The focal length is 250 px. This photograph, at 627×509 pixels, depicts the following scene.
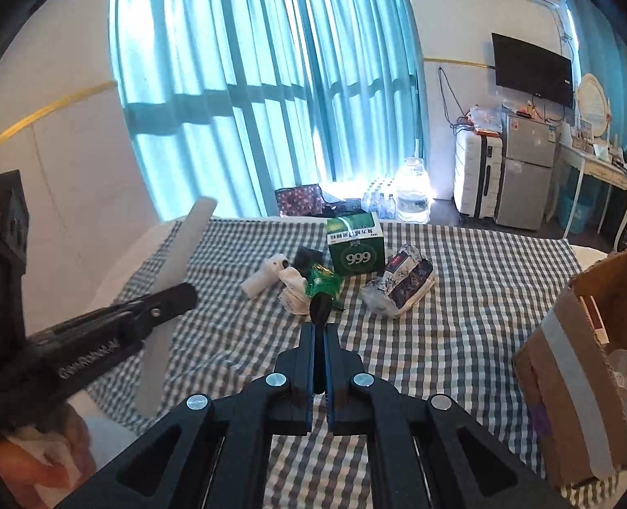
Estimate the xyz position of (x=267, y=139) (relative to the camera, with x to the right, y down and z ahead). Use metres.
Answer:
(-0.295, -0.743, 1.495)

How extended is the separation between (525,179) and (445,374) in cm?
159.8

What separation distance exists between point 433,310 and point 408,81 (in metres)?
1.862

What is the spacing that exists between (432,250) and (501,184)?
1361mm

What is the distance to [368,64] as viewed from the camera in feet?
4.934

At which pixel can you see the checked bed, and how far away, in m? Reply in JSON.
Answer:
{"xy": [461, 317], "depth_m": 0.317}

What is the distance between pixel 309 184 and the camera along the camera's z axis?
1999mm

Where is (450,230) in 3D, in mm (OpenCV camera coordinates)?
(276, -51, 458)

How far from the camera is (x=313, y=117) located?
1849 millimetres

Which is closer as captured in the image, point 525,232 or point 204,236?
point 204,236

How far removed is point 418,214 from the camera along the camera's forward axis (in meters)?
1.502

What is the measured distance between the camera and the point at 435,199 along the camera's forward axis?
1821 millimetres

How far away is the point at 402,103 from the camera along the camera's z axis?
1.599 metres

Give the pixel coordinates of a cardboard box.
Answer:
(580, 358)

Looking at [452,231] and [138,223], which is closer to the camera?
[452,231]

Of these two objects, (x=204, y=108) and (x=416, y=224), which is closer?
(x=416, y=224)

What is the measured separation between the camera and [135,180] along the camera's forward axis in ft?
2.126

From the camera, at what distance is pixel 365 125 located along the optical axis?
1.816m

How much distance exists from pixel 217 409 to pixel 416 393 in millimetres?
271
